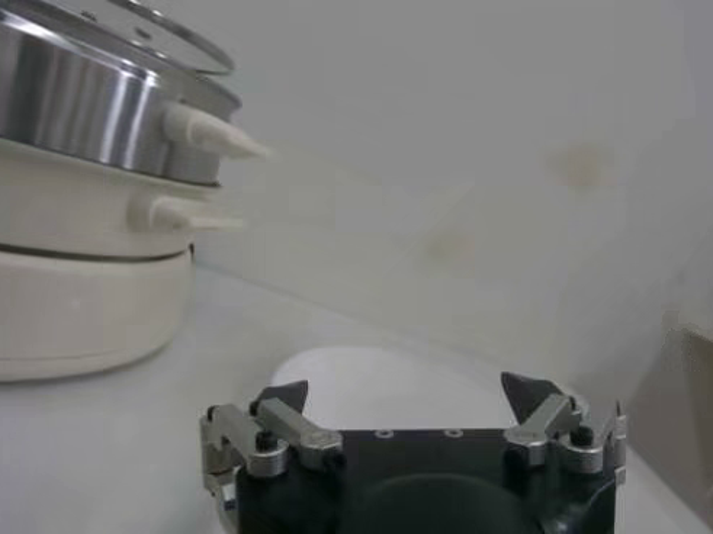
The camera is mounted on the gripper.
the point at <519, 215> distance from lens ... 70 centimeters
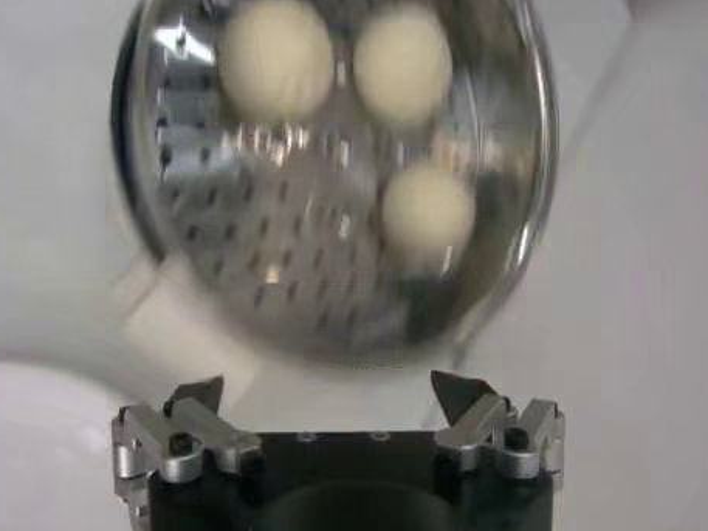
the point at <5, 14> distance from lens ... 37 centimeters
